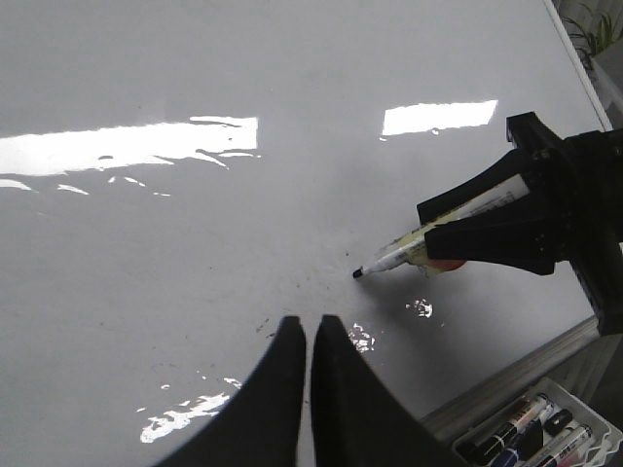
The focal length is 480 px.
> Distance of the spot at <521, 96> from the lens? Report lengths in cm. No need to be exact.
roughly 52 centimeters
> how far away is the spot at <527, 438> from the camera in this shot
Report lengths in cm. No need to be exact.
roughly 52 centimeters
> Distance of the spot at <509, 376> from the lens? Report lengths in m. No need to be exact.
roughly 0.37 meters
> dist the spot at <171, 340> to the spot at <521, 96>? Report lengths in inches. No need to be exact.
roughly 18 inches
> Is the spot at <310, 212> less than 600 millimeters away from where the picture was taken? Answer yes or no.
yes
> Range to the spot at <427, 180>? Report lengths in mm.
roughly 405 millimeters
